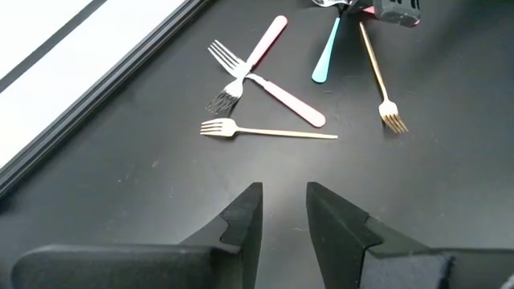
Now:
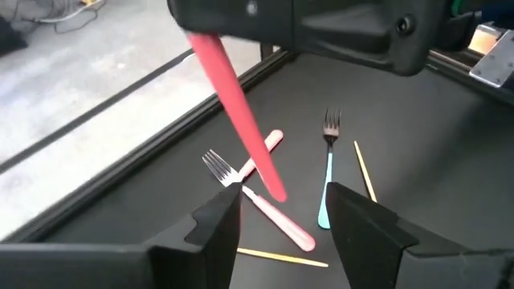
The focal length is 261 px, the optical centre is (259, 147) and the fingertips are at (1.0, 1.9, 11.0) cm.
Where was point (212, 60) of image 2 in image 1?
out of view
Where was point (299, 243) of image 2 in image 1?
[311, 121]
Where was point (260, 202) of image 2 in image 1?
[271, 88]
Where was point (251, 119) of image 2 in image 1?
out of view
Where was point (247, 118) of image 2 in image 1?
out of view
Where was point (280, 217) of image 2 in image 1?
[292, 99]
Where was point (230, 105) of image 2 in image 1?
out of view
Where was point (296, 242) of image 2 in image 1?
[308, 120]
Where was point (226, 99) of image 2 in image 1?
out of view
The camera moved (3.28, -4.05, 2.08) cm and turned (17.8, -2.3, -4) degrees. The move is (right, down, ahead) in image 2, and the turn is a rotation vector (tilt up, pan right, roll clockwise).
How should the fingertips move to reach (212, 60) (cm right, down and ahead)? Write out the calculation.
Same point in image 1: out of view, so can't triangulate
Depth ≈ 8.6 cm
Right of the camera = (x - centre x) · depth / focal length = (212 - 259) · 8.6 / 261 = -1.5 cm
Down from the camera = (y - centre y) · depth / focal length = (60 - 147) · 8.6 / 261 = -2.9 cm
Offset = (right, down, depth) - fingertips = (-1.5, -2.9, 8.6) - (1.0, 1.9, 11.0) = (-2.5, -4.8, -2.4) cm
Would closing now pinch that exact spot? no
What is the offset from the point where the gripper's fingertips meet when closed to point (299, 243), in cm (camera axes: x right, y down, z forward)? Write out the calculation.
Same point in image 1: (311, 121)
Lens distortion: small
With the camera's turn undone = (311, 121) rotated by (-17.8, 2.3, 4) degrees = (322, 207)
Parallax in y = 207 - 243 = -36 px
Pixels from centre = 207 - 147 = 60 px
Depth = (focal length · move down - pixels from centre · move ahead) / parallax = (261 · (-4.05) - 60 · 2.08) / (-36) = (-1057.05 - 124.8) / (-36) = -1181.85 / (-36) = 32.8 cm
Right of the camera ≈ 5.1 cm
Down from the camera ≈ 12.2 cm
Offset = (right, down, depth) - fingertips = (5.1, 12.2, 32.8) - (1.0, 1.9, 11.0) = (4.1, 10.3, 21.8) cm
Would closing now pinch that exact spot? no
